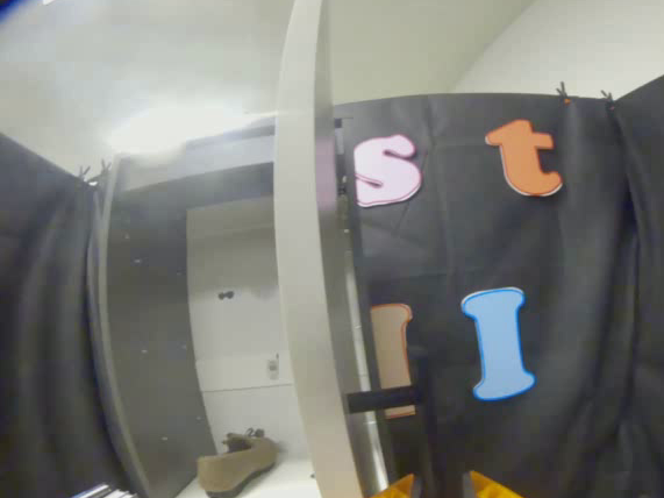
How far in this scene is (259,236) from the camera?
819 millimetres

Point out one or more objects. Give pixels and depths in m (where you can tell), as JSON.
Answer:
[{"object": "tall white cabinet door", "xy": [312, 243]}, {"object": "tan shoe", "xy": [237, 466], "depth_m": 0.487}, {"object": "plain white wall", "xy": [649, 11]}, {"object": "slim black door handle", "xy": [428, 441]}]

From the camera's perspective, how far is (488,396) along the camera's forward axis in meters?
0.775

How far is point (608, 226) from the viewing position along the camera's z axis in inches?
28.63

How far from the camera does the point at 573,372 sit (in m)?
0.706

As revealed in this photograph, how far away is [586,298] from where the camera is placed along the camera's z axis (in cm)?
72.3

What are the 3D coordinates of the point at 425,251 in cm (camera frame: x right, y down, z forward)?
(21.8, 0.5, 88.9)

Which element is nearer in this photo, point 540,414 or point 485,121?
point 540,414

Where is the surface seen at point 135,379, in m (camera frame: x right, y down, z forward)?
(-0.311, 0.196, 0.492)

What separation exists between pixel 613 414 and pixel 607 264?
442mm

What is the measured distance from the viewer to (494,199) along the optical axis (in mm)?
864

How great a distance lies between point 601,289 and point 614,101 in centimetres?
64.5

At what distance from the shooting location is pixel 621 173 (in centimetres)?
74.8

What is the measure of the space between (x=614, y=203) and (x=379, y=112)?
0.679 meters

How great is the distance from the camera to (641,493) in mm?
530

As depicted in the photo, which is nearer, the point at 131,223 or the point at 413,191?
the point at 131,223

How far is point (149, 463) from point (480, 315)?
0.764 meters
